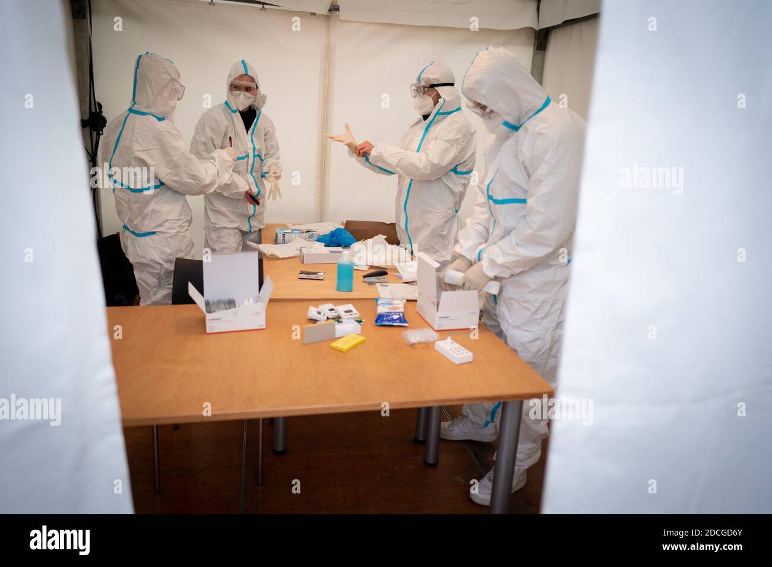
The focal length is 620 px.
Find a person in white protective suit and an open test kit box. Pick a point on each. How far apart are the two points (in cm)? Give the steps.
Person in white protective suit: at (520, 236), depth ≈ 213.1 cm
Open test kit box: at (234, 292), depth ≈ 214.3 cm
Gap across the image ≈ 100.8 cm
Depth gap = 214.3 − 213.1 = 1.2 cm
Straight-line distance = √(gap across the image² + depth gap²) = √(100.8² + 1.2²) = 100.8 cm
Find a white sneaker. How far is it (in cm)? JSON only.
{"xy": [489, 487], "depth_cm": 240.1}
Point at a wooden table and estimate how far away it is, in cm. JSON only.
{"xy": [308, 374], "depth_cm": 188.5}
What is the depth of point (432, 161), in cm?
308.4
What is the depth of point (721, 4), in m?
1.122
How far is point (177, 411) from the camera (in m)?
1.661
